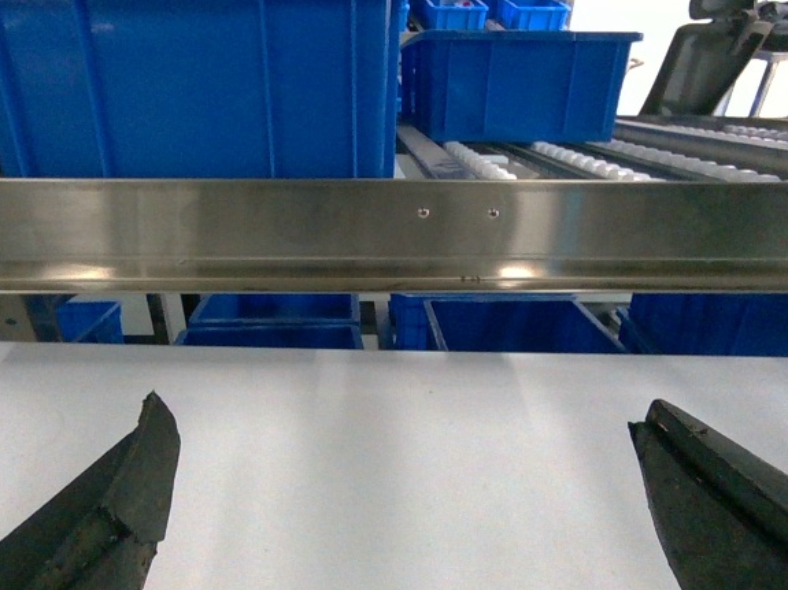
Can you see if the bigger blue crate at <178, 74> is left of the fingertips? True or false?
true
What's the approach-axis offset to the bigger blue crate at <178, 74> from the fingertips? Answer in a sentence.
Counting only the direction the gripper points, the bigger blue crate at <178, 74> is ahead of the jaw tips by 38.2 centimetres.
